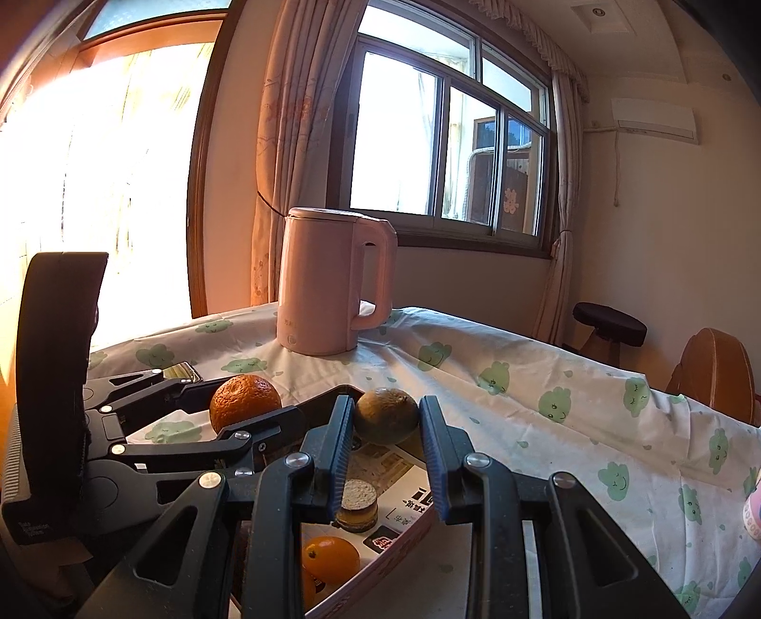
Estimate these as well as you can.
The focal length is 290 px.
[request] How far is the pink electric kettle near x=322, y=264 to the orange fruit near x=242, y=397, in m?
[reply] I'd say 0.283 metres.
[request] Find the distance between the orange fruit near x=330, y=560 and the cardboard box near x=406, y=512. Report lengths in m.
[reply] Around 0.085 metres.
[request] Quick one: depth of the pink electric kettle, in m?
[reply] 0.396 metres.
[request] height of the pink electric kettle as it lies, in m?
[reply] Its top is 0.197 metres up.
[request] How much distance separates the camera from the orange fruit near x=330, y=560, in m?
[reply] I'd estimate 0.125 metres.
